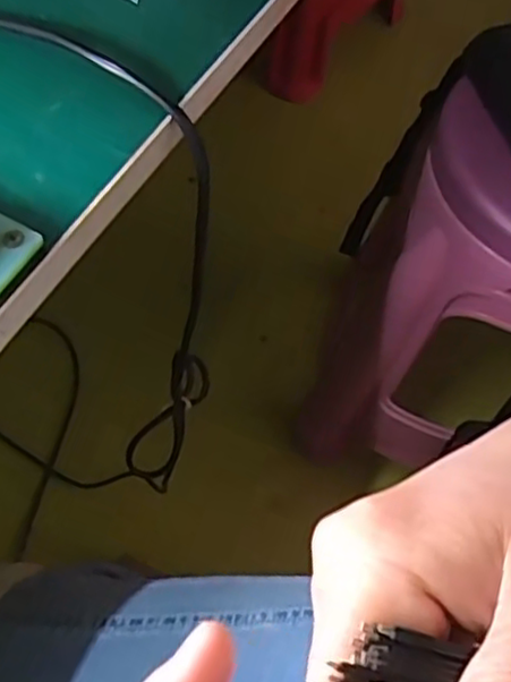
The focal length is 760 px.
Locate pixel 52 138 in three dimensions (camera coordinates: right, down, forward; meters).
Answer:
(-0.088, -0.088, 0.326)

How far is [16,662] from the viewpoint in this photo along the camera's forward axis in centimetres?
45.2

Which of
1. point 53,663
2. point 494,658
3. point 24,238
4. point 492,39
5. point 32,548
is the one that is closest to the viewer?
point 494,658

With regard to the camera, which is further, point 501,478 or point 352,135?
point 352,135

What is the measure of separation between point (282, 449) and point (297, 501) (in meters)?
0.071

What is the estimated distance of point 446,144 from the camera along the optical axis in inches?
28.27

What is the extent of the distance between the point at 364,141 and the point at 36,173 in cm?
124.8

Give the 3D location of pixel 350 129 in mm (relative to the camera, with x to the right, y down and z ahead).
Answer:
(181, -405, 1469)

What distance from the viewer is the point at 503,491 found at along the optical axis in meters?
0.155

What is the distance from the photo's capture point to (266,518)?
1025 millimetres

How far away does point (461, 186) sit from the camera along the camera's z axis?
2.248 feet

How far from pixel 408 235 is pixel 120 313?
17.06 inches

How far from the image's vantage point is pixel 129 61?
0.342 metres

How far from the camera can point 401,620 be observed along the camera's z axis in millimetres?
144

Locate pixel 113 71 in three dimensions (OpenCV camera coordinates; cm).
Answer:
(-6.2, -11.8, 33.0)

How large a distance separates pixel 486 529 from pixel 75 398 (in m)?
0.933

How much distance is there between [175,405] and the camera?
2.065 feet

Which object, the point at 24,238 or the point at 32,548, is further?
the point at 32,548

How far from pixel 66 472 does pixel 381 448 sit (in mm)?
411

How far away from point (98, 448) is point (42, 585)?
521mm

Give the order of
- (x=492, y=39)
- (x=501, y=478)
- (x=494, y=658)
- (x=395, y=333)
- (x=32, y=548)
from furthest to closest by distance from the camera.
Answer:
(x=32, y=548)
(x=395, y=333)
(x=492, y=39)
(x=501, y=478)
(x=494, y=658)

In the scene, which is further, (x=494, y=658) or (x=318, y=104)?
(x=318, y=104)

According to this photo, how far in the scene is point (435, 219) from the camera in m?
0.715
